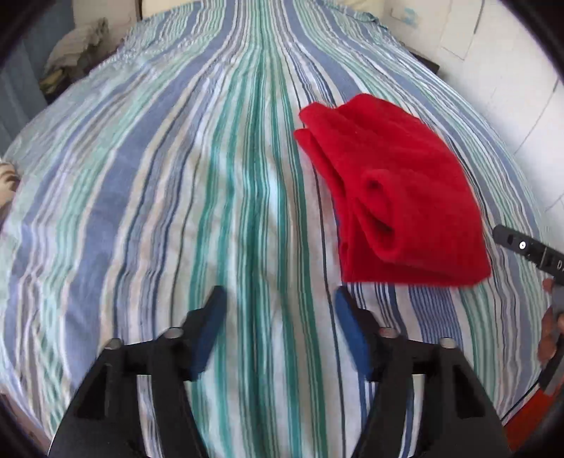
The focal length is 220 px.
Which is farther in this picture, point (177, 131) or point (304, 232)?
point (177, 131)

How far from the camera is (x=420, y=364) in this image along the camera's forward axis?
0.182 feet

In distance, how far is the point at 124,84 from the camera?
346 mm

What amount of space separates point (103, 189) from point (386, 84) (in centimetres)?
53.1

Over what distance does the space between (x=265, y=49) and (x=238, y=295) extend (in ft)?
2.05

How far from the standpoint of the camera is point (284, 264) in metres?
0.16

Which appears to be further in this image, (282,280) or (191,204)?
(191,204)

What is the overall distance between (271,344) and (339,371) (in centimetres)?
5.2

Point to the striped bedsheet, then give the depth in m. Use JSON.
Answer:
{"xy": [176, 197], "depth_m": 0.184}

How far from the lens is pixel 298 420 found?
4.22 inches

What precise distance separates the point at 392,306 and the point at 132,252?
219 mm

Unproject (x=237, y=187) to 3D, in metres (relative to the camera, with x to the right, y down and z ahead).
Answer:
(-0.037, -0.042, 0.192)

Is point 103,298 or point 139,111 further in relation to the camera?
point 139,111

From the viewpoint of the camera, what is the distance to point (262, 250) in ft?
0.55

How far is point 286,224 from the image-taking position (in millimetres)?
177

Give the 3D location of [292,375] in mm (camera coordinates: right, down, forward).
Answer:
(10, 95, 124)

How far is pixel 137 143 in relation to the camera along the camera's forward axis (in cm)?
22.0

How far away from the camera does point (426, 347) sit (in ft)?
0.20

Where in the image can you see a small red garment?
(398, 190)
